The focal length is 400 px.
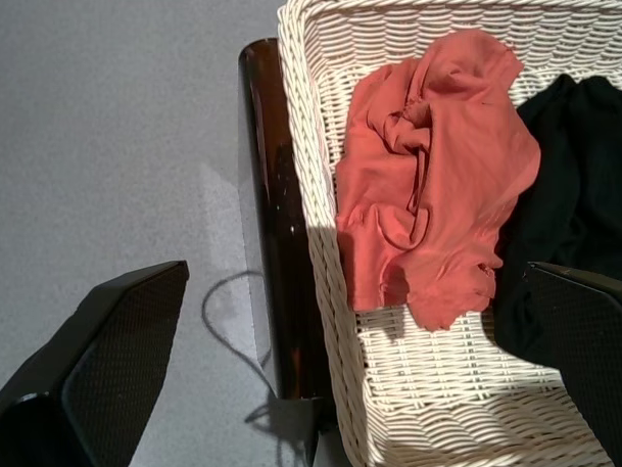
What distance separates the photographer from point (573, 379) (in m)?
0.086

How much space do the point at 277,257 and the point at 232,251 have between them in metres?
0.377

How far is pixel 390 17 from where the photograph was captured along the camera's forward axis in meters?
0.282

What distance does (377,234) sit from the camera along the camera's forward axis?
0.248m

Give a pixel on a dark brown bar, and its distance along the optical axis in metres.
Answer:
(279, 222), 0.285 metres

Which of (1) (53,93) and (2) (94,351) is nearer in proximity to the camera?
(2) (94,351)

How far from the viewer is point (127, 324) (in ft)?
0.261

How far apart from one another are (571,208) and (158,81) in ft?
2.197

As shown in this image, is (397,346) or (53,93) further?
(53,93)

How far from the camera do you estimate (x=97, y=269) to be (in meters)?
0.637

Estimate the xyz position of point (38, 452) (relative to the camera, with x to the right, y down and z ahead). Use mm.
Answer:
(-41, 33, 60)

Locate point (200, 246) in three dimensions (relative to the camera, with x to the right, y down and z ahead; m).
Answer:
(-0.178, 0.021, 0.648)

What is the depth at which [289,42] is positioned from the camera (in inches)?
9.83

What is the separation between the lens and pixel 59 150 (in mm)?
676

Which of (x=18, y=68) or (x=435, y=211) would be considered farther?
(x=18, y=68)

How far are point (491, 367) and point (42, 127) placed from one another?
77.1cm

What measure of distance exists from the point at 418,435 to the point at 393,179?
16.3 centimetres

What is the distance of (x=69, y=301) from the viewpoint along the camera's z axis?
62.5 centimetres
